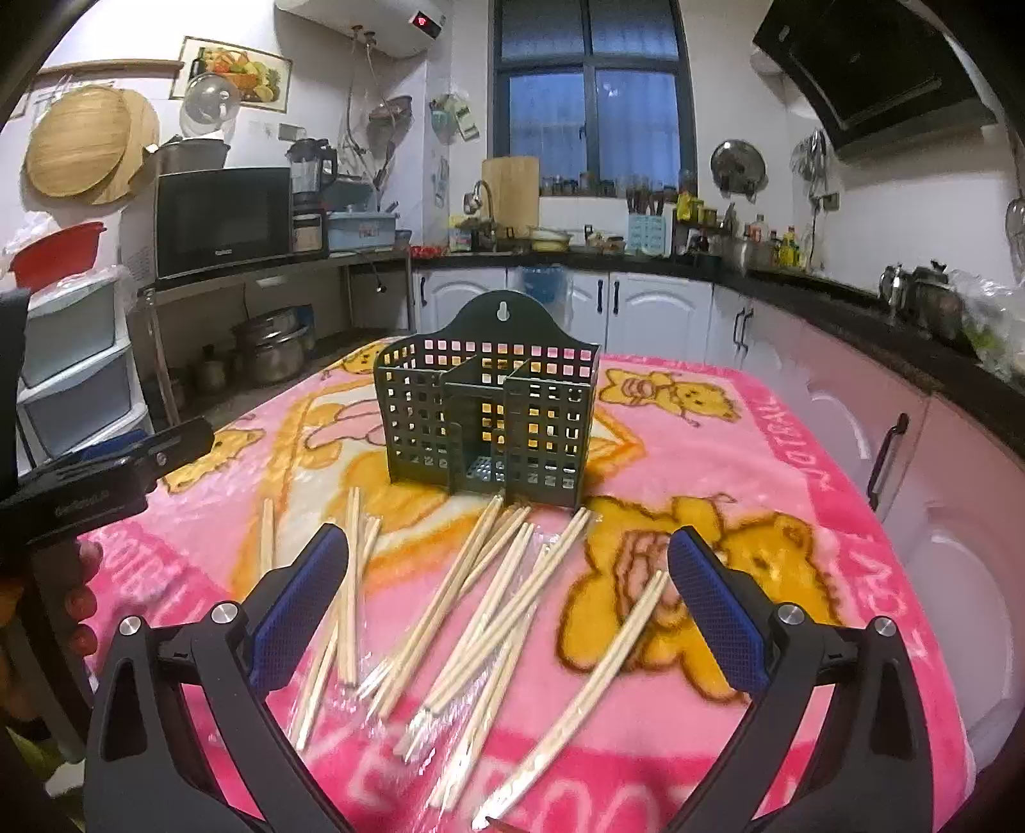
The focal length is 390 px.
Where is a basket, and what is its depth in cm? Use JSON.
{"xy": [460, 403], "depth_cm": 30.8}
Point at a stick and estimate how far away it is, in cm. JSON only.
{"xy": [471, 660], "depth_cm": 18.1}
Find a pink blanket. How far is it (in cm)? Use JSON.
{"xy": [688, 443], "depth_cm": 41.0}
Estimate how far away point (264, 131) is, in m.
0.997
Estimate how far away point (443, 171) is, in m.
1.842
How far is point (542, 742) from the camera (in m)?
0.137
